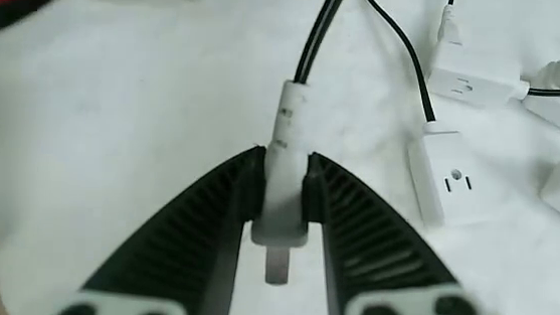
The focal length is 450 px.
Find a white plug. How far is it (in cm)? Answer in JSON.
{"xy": [451, 188], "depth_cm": 23.8}
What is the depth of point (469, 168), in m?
0.245
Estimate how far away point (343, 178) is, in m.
0.123
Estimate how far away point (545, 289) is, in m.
0.233
